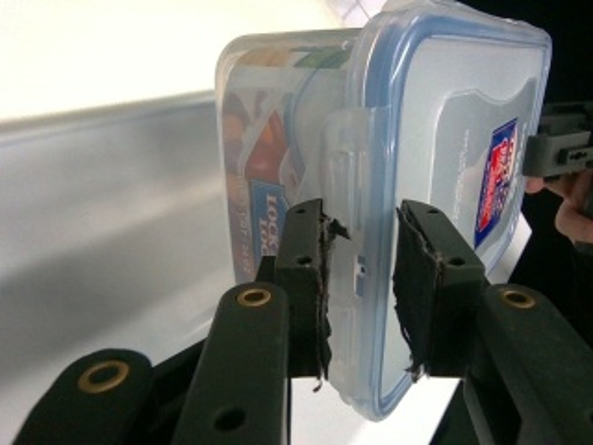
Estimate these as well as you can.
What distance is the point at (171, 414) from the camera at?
About 0.061m

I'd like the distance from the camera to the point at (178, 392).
About 0.065m

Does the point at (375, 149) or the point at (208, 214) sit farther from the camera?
The point at (208, 214)

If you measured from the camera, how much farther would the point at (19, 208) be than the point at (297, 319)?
About 0.085m

